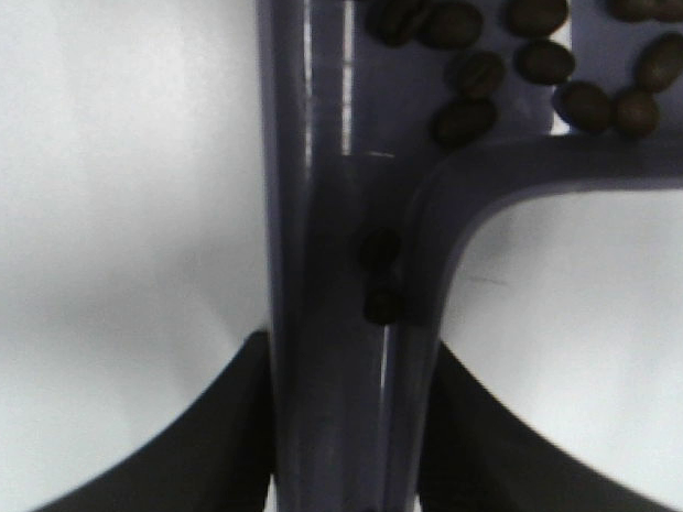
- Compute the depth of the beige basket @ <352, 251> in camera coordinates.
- No beige basket visible.
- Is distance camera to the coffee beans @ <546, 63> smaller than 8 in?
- Yes.
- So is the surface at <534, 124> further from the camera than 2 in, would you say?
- Yes.
